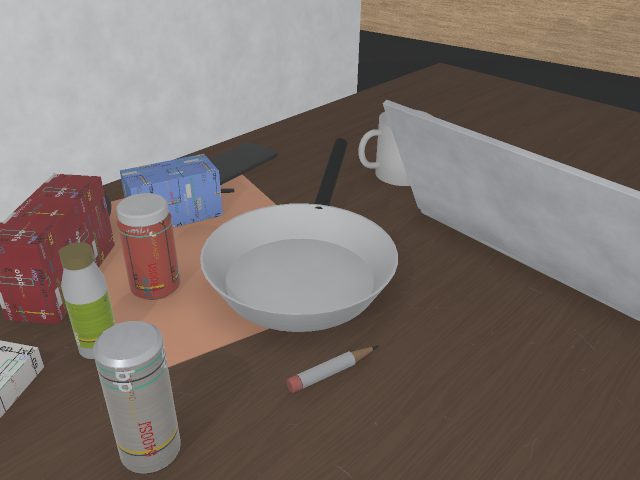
### camera to the pan @ (300, 261) distance pls
Round it.
79 centimeters

### camera to the can @ (138, 395) distance pls
Round it.
47 centimeters

### camera to the marker @ (326, 369) distance pls
Round it.
61 centimeters

### camera to the surface at (628, 74) distance pls
Round it.
356 centimeters

### camera to the laptop @ (525, 206) distance pls
Round it.
70 centimeters

### camera to the surface at (1, 345) distance pls
Round it.
61 centimeters

### From this vantage point, how far off is the surface at (452, 369)? Round it.
63 centimeters

